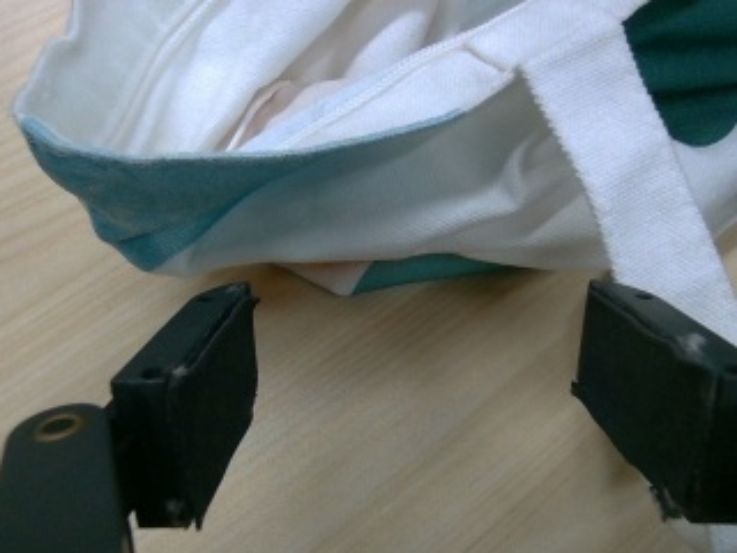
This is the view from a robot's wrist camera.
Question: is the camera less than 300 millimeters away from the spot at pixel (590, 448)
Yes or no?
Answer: Yes

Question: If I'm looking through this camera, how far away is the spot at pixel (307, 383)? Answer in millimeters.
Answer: About 161 millimeters

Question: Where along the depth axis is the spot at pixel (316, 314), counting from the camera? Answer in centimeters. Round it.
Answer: About 17 centimeters

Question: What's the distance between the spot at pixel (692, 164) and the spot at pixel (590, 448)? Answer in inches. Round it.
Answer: About 3 inches

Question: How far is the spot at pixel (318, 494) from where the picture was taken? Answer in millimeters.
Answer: About 147 millimeters

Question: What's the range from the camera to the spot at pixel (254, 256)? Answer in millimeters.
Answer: About 134 millimeters

